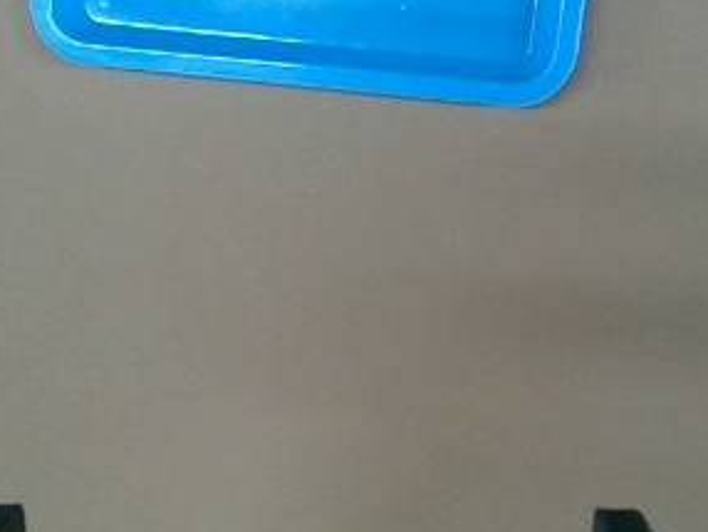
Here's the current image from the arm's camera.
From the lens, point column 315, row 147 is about 61 centimetres away.
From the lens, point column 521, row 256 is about 62 centimetres away.
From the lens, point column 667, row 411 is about 65 centimetres away.
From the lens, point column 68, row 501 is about 69 centimetres away.
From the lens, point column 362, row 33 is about 59 centimetres away.
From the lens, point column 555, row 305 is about 63 centimetres away.
